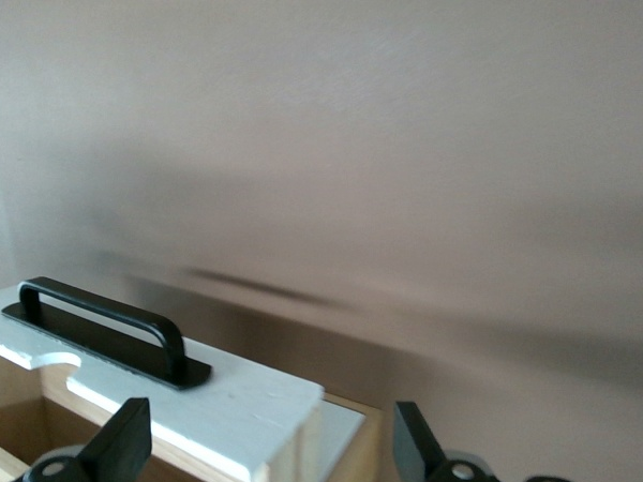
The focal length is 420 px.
To point right at the handle, the image-frame shift for the gripper is up.
Judging by eye, the handle is 30.3 cm from the camera.
The handle is positioned to the gripper's left.
